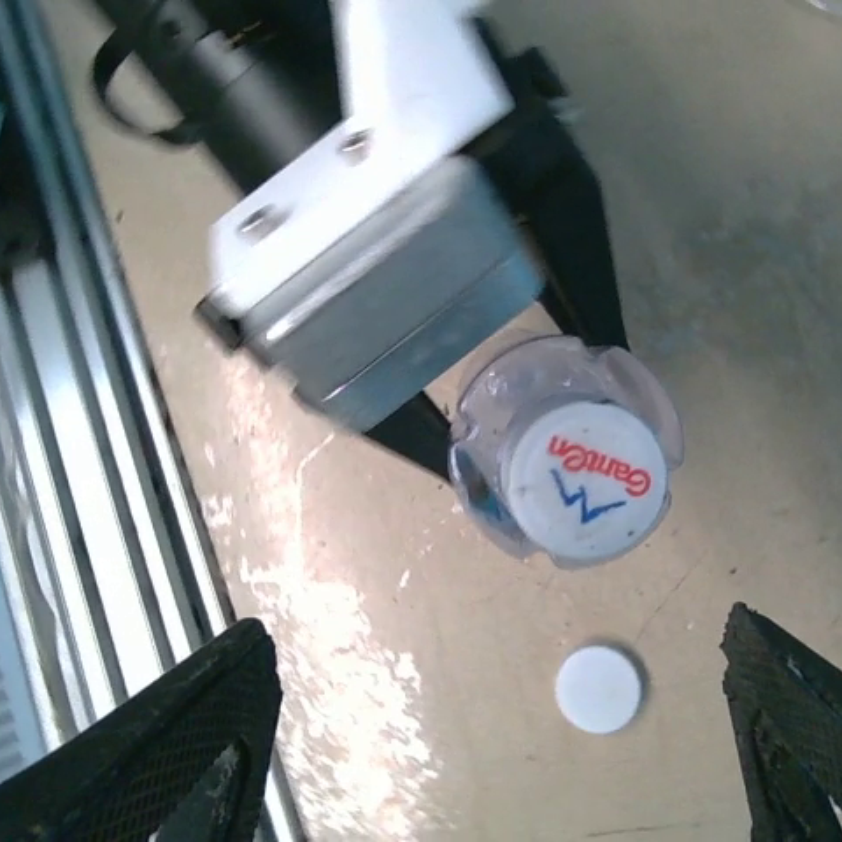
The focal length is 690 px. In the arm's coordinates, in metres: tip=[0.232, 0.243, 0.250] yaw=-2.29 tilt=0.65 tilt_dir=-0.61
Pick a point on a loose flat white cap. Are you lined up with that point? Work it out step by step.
Loose flat white cap: pixel (602, 688)
Spot straight below the gripper: (542, 564)
Gap right in the image ≈ 0.027 m
Gap up in the image ≈ -0.056 m
Image right, in the arm's axes = (cos(yaw), sin(yaw)) = (cos(-2.29), sin(-2.29)) = (-0.659, -0.752)
Image up, in the arm's axes = (-sin(yaw), cos(yaw)) = (0.752, -0.659)
Move = gap right × image right + gap up × image up = 0.027 × (-0.659, -0.752) + (-0.056) × (0.752, -0.659) = (-0.060, 0.017) m
Goal = tip + move = (0.232, 0.243) + (-0.060, 0.017) = (0.172, 0.260) m
Distance to move = √((-0.060)² + 0.017²) = 0.062 m
Lined up (within 0.02 m)? 0.062 ≥ 0.02, so no
